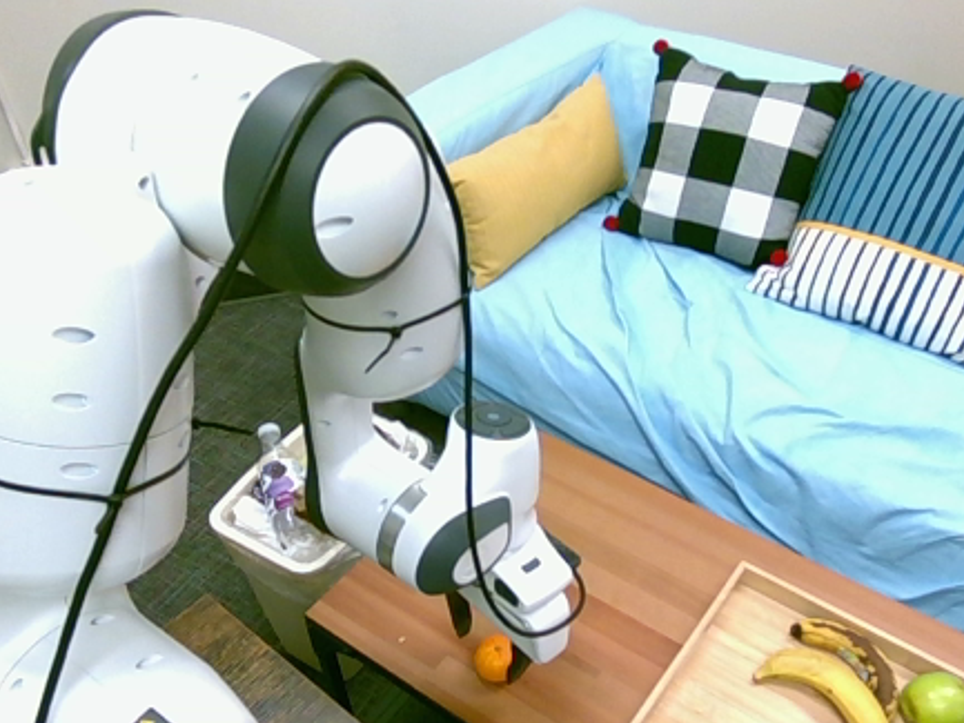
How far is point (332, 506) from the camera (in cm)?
79.3
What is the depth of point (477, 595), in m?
0.951
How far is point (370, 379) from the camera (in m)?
0.596
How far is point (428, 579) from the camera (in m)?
0.757
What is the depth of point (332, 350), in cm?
60.0
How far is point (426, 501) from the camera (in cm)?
76.1
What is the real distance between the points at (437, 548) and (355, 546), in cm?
9.6
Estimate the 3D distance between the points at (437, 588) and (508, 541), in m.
0.079
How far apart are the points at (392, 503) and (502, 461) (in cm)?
10.1
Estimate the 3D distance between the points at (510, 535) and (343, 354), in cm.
27.1
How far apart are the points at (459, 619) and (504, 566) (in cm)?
19.7
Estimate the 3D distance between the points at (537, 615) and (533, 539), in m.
0.073
